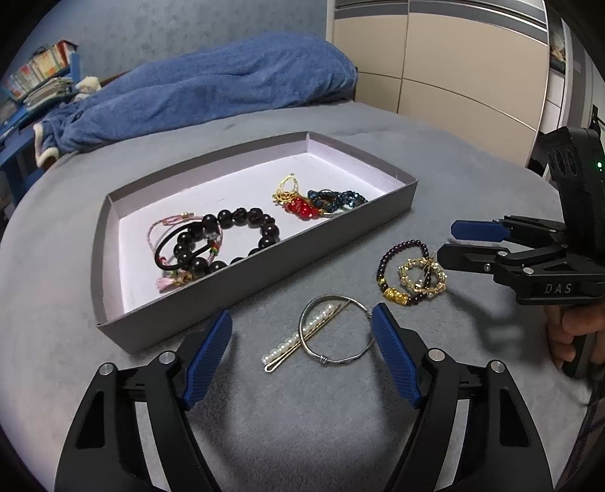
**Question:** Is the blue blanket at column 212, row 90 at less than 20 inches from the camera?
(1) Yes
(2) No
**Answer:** 2

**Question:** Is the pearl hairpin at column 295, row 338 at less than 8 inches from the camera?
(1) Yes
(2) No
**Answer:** 1

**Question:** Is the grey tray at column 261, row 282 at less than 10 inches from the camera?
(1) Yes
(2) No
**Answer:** 1

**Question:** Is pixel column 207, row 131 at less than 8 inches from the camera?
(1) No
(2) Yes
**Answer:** 1

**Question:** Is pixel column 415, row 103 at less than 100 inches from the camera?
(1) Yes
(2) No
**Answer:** 1

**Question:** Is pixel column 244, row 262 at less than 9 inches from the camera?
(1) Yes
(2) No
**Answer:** 1

